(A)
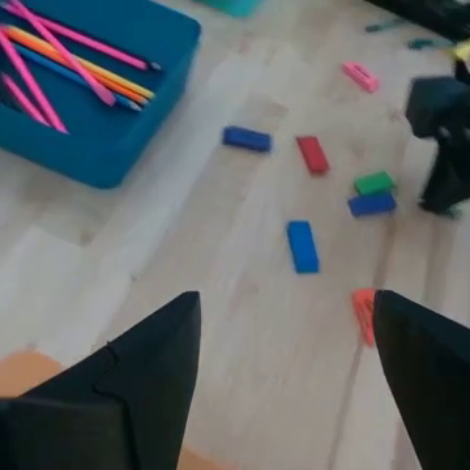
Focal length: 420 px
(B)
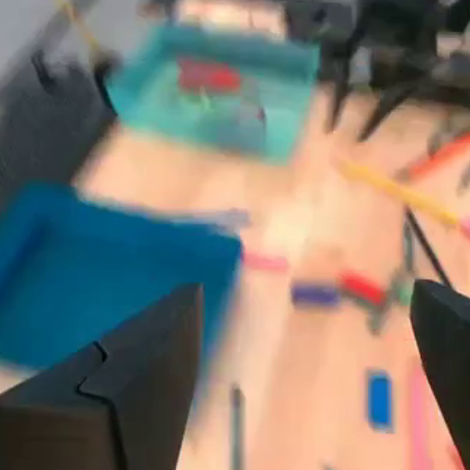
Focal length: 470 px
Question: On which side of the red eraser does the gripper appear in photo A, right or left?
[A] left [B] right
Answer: [A] left

